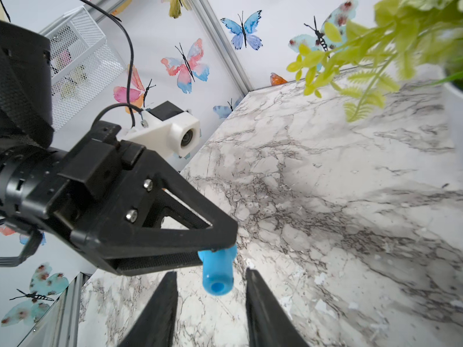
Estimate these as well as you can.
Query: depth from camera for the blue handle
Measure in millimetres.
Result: roughly 103 millimeters
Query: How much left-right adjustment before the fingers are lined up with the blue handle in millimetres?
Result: right 5 millimeters
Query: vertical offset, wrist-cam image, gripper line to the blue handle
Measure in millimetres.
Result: up 3 millimeters
